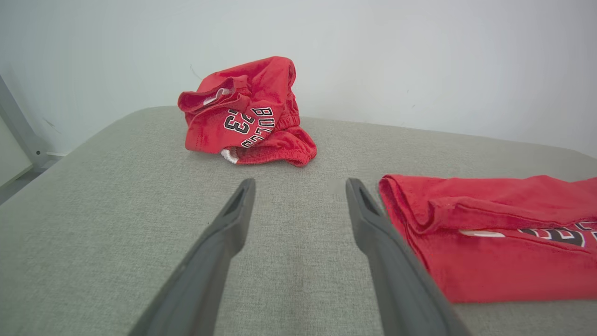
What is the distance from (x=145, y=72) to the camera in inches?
21.55

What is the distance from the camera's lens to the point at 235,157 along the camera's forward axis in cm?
26.3

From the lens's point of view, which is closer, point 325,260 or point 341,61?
point 325,260

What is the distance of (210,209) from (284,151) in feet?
0.339

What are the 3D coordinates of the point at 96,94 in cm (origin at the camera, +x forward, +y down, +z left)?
(57.8, -17.7, 52.1)

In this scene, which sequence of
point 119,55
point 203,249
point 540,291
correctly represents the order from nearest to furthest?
point 203,249 → point 540,291 → point 119,55

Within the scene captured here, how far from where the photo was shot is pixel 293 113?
306mm

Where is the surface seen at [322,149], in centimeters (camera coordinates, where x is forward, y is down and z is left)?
(31.7, -1.8, -3.6)

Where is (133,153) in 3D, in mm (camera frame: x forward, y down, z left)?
(286, -11, 206)

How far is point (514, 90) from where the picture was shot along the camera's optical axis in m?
0.566

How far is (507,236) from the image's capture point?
0.202 meters

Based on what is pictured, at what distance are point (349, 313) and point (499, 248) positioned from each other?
153mm

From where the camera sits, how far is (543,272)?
18.5 cm

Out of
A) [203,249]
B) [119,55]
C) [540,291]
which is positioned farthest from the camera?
[119,55]

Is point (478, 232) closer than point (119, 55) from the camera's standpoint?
Yes

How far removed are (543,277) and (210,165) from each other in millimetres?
338

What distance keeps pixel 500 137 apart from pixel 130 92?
1033mm

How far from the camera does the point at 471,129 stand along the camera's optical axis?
2.081 feet

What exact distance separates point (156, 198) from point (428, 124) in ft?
2.170

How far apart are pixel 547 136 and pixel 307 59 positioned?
75.9 centimetres

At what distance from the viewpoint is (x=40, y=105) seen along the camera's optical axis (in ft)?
1.930

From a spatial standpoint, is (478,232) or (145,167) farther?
(145,167)

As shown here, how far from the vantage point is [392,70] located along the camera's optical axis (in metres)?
0.545
